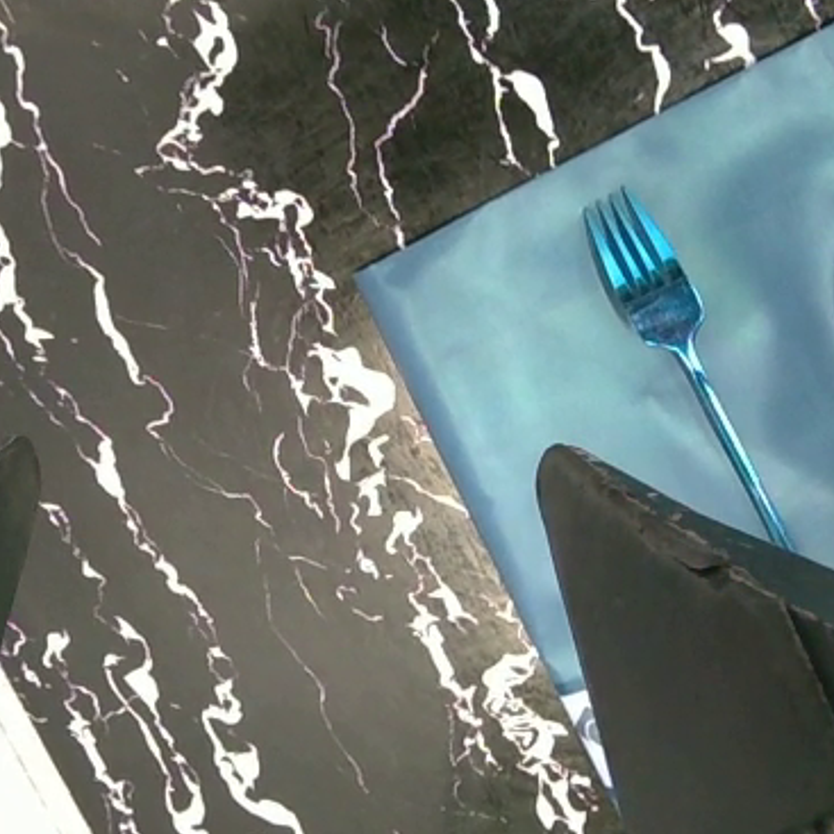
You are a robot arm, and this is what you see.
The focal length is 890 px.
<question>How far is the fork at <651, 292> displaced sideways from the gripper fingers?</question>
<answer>Around 12.7 cm right.</answer>
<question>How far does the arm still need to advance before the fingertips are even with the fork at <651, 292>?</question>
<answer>About 13.9 cm.</answer>
